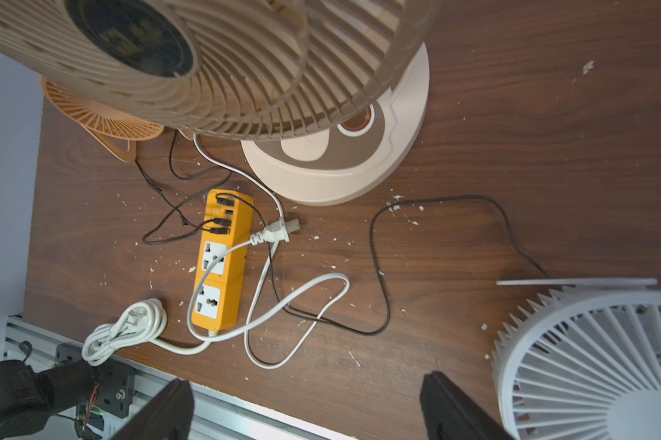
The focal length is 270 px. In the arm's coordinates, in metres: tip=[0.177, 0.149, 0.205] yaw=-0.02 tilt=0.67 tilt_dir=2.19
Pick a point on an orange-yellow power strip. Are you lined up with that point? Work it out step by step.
Orange-yellow power strip: at (215, 310)
Going straight down, the gripper lands at: (375, 304)
Error right in the picture ~ -0.176 m
Error up in the picture ~ -0.017 m
Picture right, in the arm's axes = (cos(yaw), sin(yaw)) = (cos(-0.02), sin(-0.02)) = (1.000, -0.020)
Picture up, in the arm's axes = (-sin(yaw), cos(yaw)) = (0.020, 1.000)
Move = error right * picture right + error up * picture up = -0.176 * (1.000, -0.020) + (-0.017) * (0.020, 1.000) = (-0.176, -0.013) m
Target = tip + move = (0.177, 0.149) + (-0.176, -0.013) = (0.001, 0.136) m
Distance to move = sqrt((-0.176)**2 + (-0.013)**2) = 0.176 m
Lined up (within 0.02 m)? 0.176 >= 0.02, so no
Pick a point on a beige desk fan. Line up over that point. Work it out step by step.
Beige desk fan: at (305, 74)
Going straight down, the gripper lands at: (375, 304)
Error right in the picture ~ -0.003 m
Error up in the picture ~ 0.117 m
Picture right, in the arm's axes = (cos(yaw), sin(yaw)) = (cos(-0.02), sin(-0.02)) = (1.000, -0.020)
Picture up, in the arm's axes = (-sin(yaw), cos(yaw)) = (0.020, 1.000)
Move = error right * picture right + error up * picture up = -0.003 * (1.000, -0.020) + 0.117 * (0.020, 1.000) = (-0.001, 0.117) m
Target = tip + move = (0.177, 0.149) + (-0.001, 0.117) = (0.176, 0.266) m
Distance to move = sqrt((-0.001)**2 + 0.117**2) = 0.117 m
Lined up to begin with (within 0.02 m)? 0.117 >= 0.02, so no
